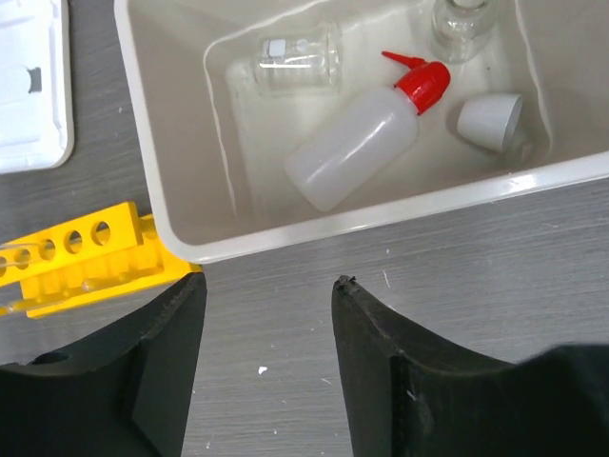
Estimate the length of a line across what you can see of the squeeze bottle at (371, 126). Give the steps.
Actual size ~ 14.3 cm
Edges: (307, 199), (428, 63)
Apparent size = sqrt((428 - 307)**2 + (199 - 63)**2) = 182 px
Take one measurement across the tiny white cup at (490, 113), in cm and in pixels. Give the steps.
Actual size ~ 3.9 cm
Edges: (480, 145), (497, 95)
Apparent size = sqrt((497 - 480)**2 + (145 - 95)**2) = 53 px
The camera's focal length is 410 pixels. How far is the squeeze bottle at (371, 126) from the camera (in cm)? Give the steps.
Depth = focal length * actual size / apparent size = 410 * 14.3 / 182 = 32.2 cm
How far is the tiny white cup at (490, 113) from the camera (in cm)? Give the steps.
Depth = focal length * actual size / apparent size = 410 * 3.9 / 53 = 30.2 cm
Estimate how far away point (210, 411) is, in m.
0.431
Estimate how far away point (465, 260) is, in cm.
35.5
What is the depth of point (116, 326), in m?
0.093
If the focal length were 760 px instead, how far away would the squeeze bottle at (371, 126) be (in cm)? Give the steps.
Depth = focal length * actual size / apparent size = 760 * 14.3 / 182 = 59.7 cm
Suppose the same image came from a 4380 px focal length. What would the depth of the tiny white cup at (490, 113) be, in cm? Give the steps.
Depth = focal length * actual size / apparent size = 4380 * 3.9 / 53 = 322.3 cm
